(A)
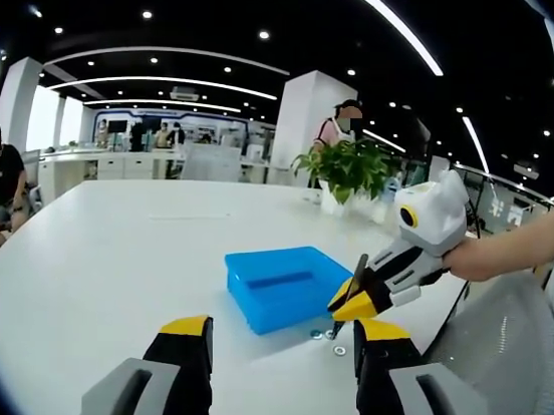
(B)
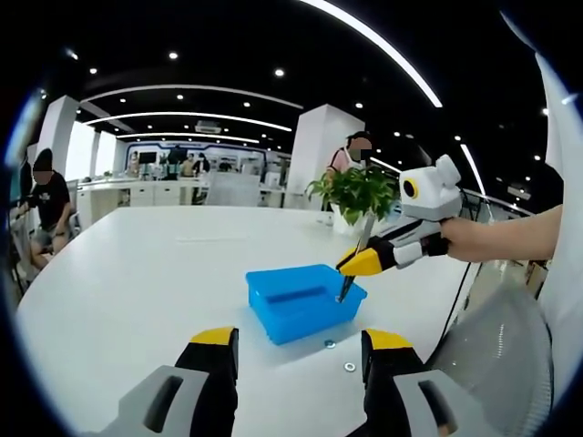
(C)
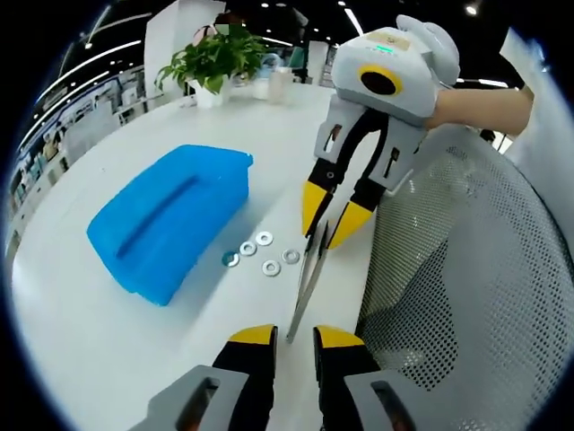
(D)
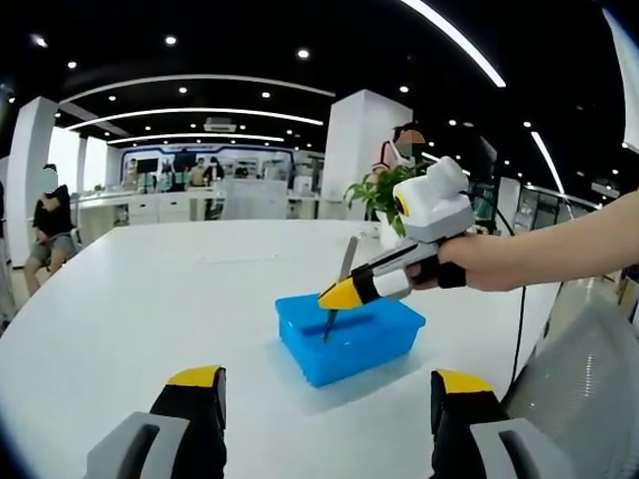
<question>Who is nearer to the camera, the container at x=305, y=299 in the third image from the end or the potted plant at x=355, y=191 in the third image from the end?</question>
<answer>the container</answer>
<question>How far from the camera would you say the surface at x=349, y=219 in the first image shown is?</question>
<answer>about 0.834 metres</answer>
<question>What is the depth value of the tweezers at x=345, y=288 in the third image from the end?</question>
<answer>about 0.233 metres</answer>
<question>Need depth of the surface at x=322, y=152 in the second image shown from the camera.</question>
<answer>about 2.902 metres</answer>
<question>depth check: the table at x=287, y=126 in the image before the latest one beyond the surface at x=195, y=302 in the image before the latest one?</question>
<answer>yep</answer>
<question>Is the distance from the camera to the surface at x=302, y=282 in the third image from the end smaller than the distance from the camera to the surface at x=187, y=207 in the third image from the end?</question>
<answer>yep</answer>
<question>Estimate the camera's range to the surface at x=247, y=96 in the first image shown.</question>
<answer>about 4.599 metres</answer>
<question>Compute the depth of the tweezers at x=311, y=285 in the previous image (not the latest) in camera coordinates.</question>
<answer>about 0.160 metres</answer>
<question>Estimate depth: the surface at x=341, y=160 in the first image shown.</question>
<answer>about 0.740 metres</answer>
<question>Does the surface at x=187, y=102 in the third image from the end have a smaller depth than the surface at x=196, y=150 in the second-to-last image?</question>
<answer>nope</answer>
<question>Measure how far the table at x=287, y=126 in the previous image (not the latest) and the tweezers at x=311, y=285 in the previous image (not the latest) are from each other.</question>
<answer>about 0.394 metres</answer>
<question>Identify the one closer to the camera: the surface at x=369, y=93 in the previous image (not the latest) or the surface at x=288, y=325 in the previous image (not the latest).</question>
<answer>the surface at x=369, y=93 in the previous image (not the latest)</answer>
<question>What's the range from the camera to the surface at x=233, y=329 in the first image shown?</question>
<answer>about 0.229 metres</answer>
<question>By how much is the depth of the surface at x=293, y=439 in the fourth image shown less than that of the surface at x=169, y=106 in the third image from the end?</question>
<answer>2.640 metres</answer>
